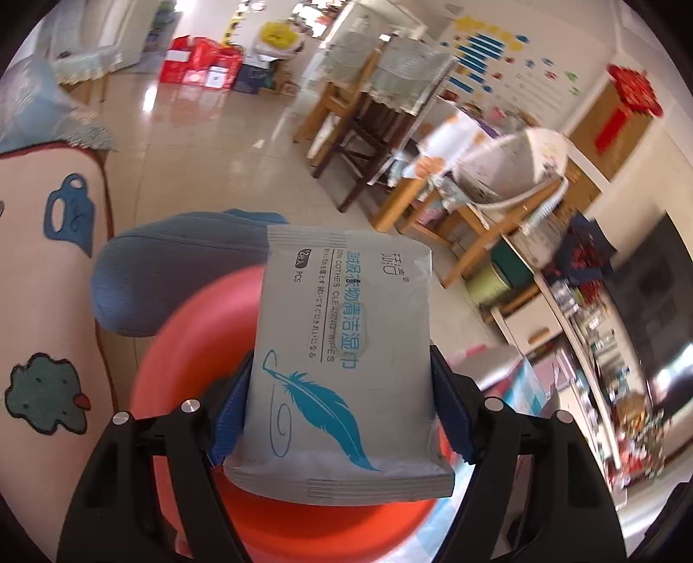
Operator: Report the depth value at the red-pink plastic bin at pixel column 195, row 345. Report lengths in centimeters. Leave out the unit.
Robot: 14.7
Operator: Report the depth value at the grey-white wipes packet at pixel column 346, row 345. Report lengths in centimeters. Leave out the unit.
Robot: 10.4
Operator: Report the depth value at pixel column 347, row 454. Report lengths in centimeters. Leave out the unit.
Robot: 8.1
Operator: Report the depth value at pixel column 324, row 438. Report lengths in centimeters. Leave out the unit.
Robot: 8.5
Operator: Report the depth value at pixel column 379, row 353. Report lengths in centimeters. Leave out the unit.
Robot: 10.3
Operator: Report the depth value at the blue-grey cushion at pixel column 173, row 277. Report lengths in centimeters. Leave out the unit.
Robot: 20.9
